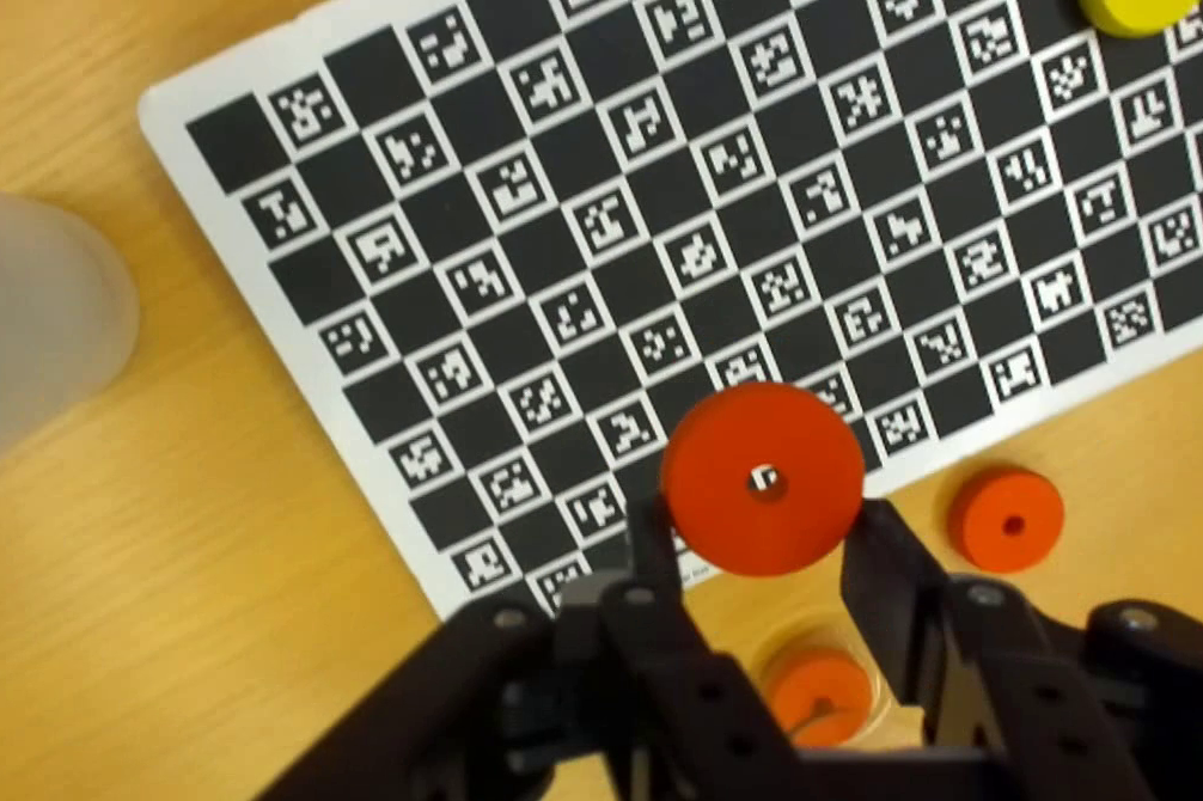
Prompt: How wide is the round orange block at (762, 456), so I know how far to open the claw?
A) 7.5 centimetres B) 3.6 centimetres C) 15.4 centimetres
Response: B

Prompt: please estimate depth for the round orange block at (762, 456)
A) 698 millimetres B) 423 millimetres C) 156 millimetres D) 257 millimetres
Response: C

